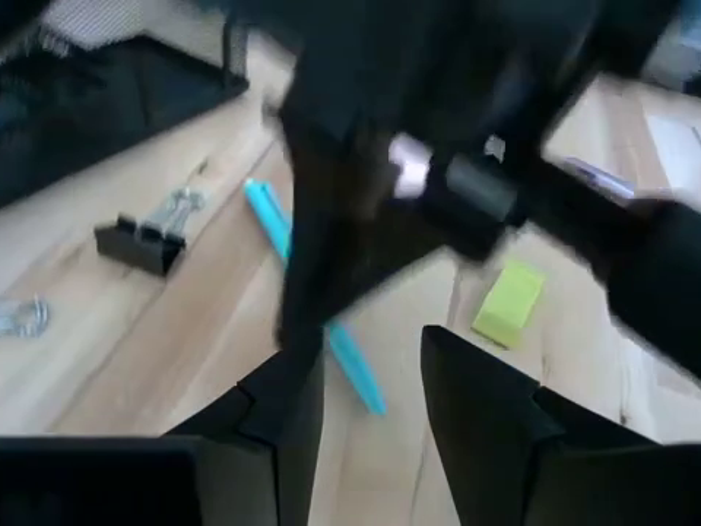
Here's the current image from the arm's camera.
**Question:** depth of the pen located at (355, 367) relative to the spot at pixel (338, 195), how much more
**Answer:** Approx. 0.055 m.

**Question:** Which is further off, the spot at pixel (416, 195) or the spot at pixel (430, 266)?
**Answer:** The spot at pixel (430, 266).

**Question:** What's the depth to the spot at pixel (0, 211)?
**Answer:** Approx. 0.211 m.

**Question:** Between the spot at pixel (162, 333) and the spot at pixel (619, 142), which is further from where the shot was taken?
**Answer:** The spot at pixel (619, 142).

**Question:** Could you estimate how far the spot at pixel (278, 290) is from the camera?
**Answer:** Approx. 0.209 m.

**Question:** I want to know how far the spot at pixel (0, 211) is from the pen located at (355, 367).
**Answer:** Approx. 0.178 m.

